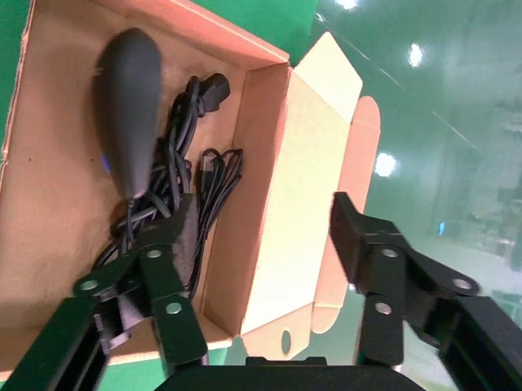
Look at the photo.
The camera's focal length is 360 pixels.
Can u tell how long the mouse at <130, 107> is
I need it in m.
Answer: 0.11 meters
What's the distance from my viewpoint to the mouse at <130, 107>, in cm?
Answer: 23 centimeters
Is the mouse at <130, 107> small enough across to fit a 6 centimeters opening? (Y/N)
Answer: Y
